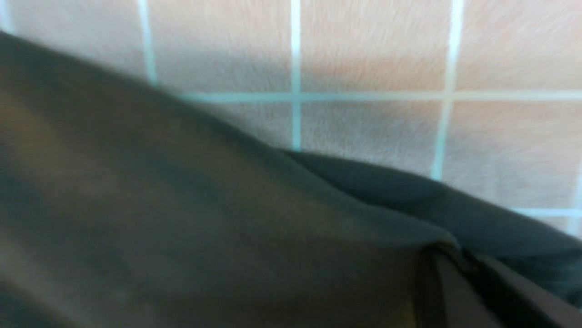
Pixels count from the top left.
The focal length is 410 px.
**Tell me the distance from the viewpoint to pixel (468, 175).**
126 millimeters

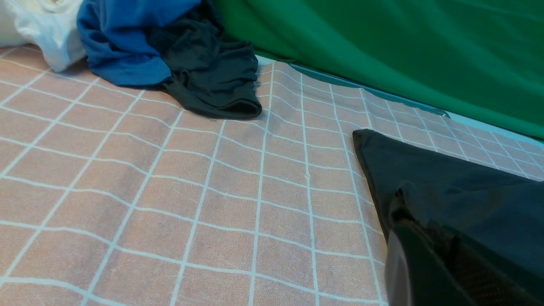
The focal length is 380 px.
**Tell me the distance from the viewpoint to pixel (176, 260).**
258 millimeters

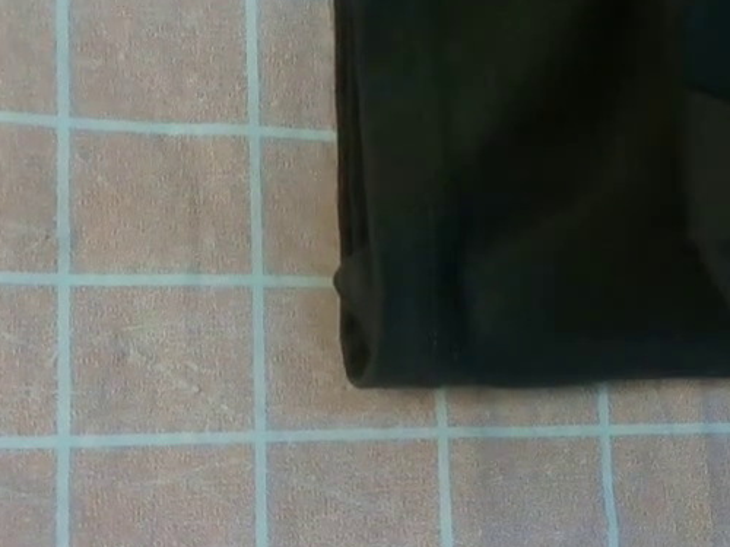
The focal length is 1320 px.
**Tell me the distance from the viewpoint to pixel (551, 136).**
353 millimeters

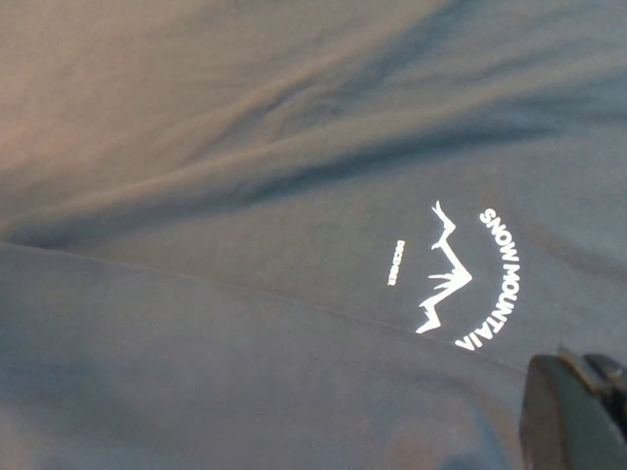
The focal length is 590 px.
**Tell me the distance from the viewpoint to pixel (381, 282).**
350 millimeters

